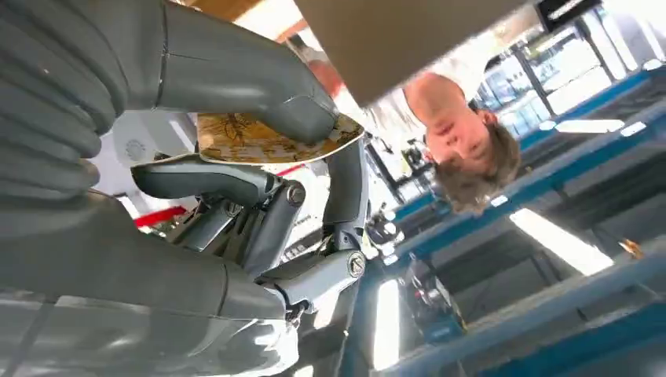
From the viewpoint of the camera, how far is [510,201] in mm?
3567

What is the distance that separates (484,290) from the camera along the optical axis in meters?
3.10

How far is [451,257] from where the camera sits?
366.7cm

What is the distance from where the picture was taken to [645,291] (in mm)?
2106

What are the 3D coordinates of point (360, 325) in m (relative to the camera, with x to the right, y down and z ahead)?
(0.272, 1.373, 3.458)

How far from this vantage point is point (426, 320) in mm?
2240

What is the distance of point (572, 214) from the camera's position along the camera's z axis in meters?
3.17

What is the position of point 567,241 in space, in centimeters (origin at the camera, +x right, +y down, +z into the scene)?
(177.8, 38.5, 256.0)

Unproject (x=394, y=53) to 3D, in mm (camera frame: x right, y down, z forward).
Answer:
(61, -138, 340)

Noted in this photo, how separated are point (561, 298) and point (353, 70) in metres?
2.43

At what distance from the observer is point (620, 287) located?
2.08 meters

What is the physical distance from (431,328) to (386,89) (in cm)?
219.9

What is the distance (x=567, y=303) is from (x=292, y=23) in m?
2.38

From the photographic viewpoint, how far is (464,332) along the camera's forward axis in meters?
2.24

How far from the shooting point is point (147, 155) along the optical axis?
1402 millimetres
